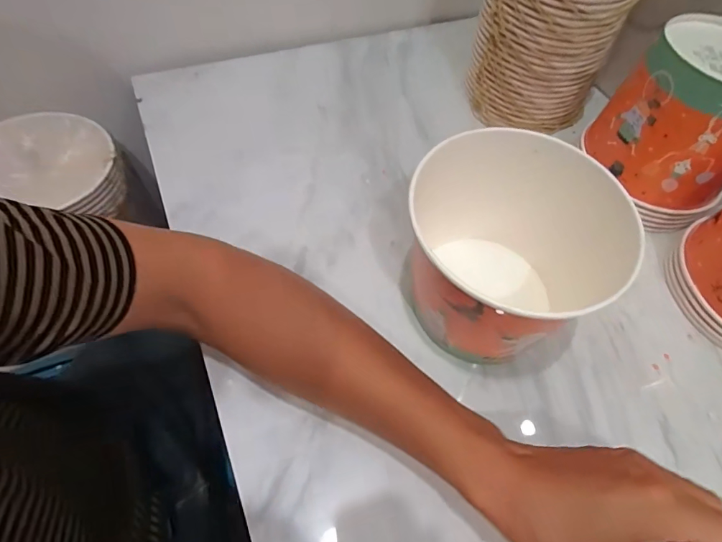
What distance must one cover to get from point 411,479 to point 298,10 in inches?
28.78

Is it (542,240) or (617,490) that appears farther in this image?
(542,240)

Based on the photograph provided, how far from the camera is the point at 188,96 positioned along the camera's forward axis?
0.543 meters

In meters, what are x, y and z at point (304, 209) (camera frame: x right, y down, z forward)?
(-0.058, -0.066, 0.446)

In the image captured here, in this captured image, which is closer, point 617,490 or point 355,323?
point 617,490

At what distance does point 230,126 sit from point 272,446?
366 mm

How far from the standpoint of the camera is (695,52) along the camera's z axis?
351mm

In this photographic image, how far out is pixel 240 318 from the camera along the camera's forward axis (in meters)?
0.282

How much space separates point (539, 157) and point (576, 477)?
0.235 meters

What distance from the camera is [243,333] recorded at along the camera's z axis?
0.283 metres

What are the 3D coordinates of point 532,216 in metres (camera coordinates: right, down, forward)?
(0.161, -0.052, 0.374)

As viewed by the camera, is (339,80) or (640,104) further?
(339,80)

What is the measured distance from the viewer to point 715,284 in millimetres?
347

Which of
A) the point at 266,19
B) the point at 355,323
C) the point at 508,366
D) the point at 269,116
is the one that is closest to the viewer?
the point at 355,323

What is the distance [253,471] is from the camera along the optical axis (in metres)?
0.314

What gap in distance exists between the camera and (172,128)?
51.5 centimetres

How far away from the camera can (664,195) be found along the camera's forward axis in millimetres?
399

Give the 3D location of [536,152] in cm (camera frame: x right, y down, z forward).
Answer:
(14.5, -9.8, 32.6)

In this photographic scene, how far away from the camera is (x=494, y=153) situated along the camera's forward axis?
337 millimetres

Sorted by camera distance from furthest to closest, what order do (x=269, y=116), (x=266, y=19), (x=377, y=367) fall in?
(x=266, y=19)
(x=269, y=116)
(x=377, y=367)

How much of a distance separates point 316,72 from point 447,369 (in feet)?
1.368

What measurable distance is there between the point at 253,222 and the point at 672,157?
419 mm

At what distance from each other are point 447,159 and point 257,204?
0.213m
